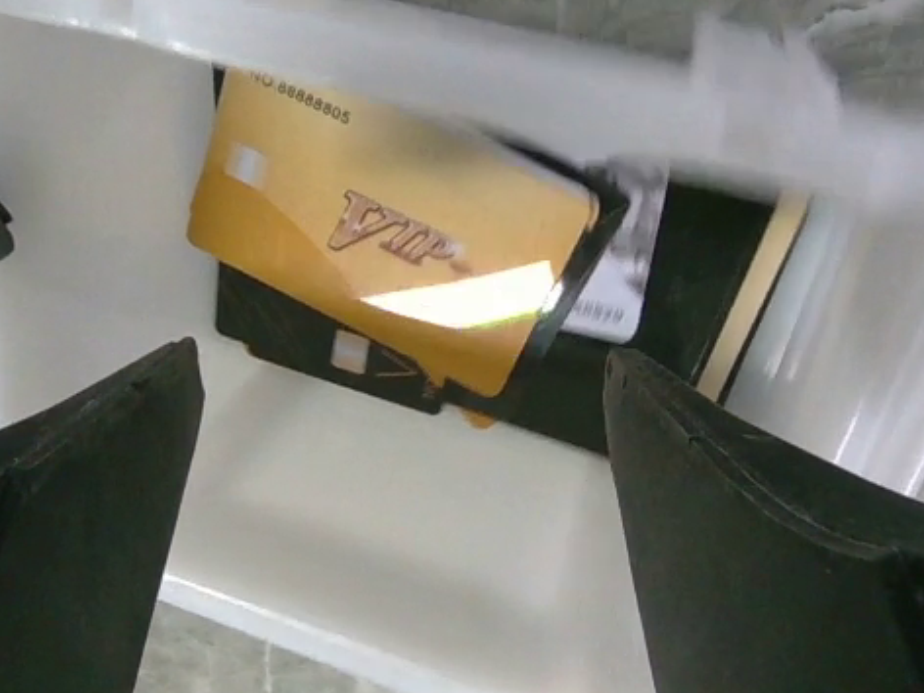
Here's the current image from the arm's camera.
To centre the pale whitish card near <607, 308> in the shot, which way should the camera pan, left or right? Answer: right
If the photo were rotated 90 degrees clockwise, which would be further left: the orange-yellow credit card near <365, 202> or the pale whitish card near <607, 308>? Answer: the pale whitish card
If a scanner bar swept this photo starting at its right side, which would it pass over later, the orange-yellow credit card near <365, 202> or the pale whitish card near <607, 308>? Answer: the orange-yellow credit card
